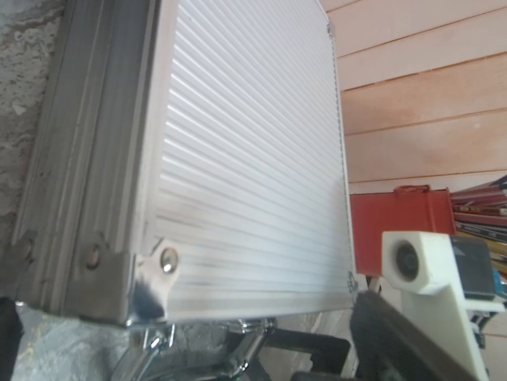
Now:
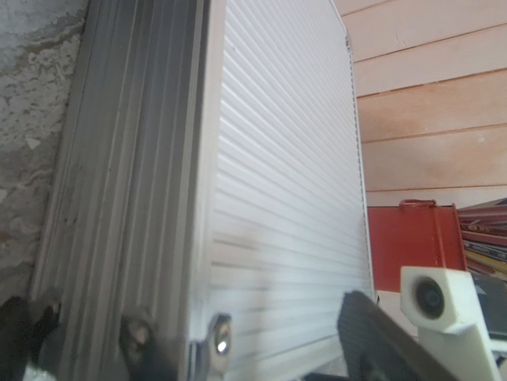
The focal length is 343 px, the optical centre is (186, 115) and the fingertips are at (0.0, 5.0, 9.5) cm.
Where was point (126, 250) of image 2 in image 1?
[93, 190]
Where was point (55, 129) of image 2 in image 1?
[39, 98]
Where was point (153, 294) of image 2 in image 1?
[107, 220]
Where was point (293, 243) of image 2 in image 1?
[254, 199]
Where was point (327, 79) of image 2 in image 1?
[302, 59]
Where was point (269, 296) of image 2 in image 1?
[226, 240]
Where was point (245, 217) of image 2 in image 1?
[200, 166]
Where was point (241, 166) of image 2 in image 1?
[198, 122]
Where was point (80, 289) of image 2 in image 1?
[50, 226]
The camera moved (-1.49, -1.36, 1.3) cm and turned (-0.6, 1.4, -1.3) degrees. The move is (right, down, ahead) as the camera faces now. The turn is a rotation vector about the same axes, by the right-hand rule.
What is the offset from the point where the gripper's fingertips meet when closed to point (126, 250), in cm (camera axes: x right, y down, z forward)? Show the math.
Same point in image 1: (93, 190)
Lens distortion: small
Without the rotation = (93, 190) rotated by (0.6, -1.4, 1.3) degrees = (83, 185)
Shift in y = 185 - 250 = -65 px
Pixels from centre = 185 - 115 = 70 px
Depth = (focal length × move down - pixels from centre × move ahead) / shift = (343 × (-1.36) - 70 × 1.3) / (-65) = (-466.48 - 91) / (-65) = -557.48 / (-65) = 8.6 cm
Right of the camera ≈ -1.5 cm
Down from the camera ≈ 3.2 cm
From the fingertips = (right, down, depth) - fingertips = (-1.5, 3.2, 8.6) - (0.0, 5.0, 9.5) = (-1.5, -1.8, -0.9) cm
Is that point where the fingertips would close? no
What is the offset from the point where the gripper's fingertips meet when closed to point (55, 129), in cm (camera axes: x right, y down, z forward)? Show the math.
Same point in image 1: (39, 98)
Lens distortion: small
Without the rotation = (39, 98) rotated by (0.6, -1.4, 1.3) degrees = (29, 91)
Shift in y = 91 - 129 = -38 px
Pixels from centre = 91 - 115 = -24 px
Depth = (focal length × move down - pixels from centre × move ahead) / shift = (343 × (-1.36) - (-24) × 1.3) / (-38) = (-466.48 - (-31.2)) / (-38) = -435.28 / (-38) = 11.5 cm
Right of the camera = (x - centre x) × depth / focal length = (55 - 186) × 11.5 / 343 = -4.4 cm
Down from the camera = (y - centre y) × depth / focal length = (129 - 115) × 11.5 / 343 = 0.5 cm
From the fingertips = (right, down, depth) - fingertips = (-4.4, 0.5, 11.5) - (0.0, 5.0, 9.5) = (-4.4, -4.5, 2.0) cm
Is that point where the fingertips would close? no
